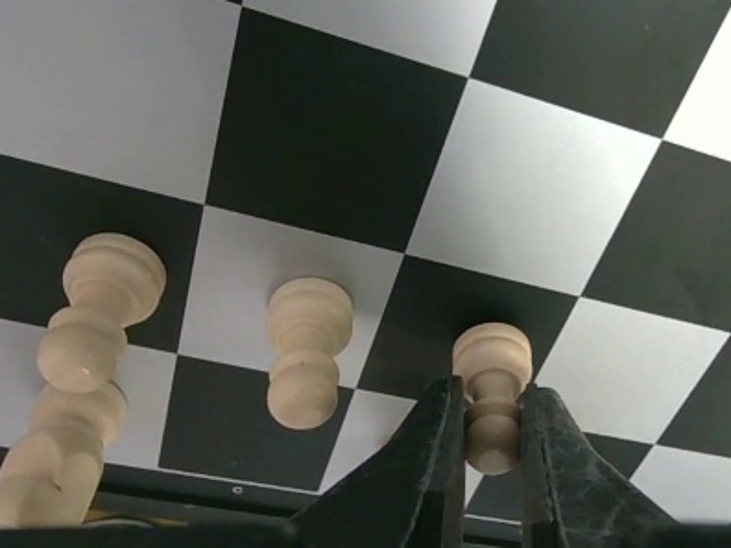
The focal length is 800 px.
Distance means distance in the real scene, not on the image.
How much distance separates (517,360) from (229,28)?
0.253 feet

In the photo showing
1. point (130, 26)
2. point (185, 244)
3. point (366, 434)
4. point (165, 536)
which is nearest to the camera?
point (165, 536)

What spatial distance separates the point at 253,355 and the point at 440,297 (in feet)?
0.129

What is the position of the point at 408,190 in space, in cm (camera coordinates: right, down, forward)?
(0.8, -1.4, 14.0)

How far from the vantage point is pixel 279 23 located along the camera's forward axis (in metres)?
0.125

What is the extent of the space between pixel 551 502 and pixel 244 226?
8.1 centimetres

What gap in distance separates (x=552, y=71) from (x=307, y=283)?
0.191 feet

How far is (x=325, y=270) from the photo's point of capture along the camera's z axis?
150 mm

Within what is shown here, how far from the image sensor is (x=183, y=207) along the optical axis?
14.4 cm

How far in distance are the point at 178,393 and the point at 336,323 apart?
0.138 ft

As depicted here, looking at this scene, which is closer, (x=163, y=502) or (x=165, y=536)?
(x=165, y=536)

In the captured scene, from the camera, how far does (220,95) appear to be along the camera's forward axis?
5.19 inches

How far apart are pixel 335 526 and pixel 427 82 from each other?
75mm

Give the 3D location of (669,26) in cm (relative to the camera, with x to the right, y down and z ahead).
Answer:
(4.8, -3.9, 12.1)

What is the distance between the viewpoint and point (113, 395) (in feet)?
0.551

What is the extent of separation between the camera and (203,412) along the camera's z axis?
173 millimetres

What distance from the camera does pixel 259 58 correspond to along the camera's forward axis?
0.128m

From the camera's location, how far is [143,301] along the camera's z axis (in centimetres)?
14.6

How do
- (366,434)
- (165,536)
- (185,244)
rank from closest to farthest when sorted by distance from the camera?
(165,536) → (185,244) → (366,434)

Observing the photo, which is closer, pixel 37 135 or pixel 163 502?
pixel 37 135

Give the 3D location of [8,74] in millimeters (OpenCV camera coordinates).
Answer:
(-53, -30, 132)

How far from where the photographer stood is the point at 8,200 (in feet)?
0.474

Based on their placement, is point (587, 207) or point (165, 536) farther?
point (587, 207)
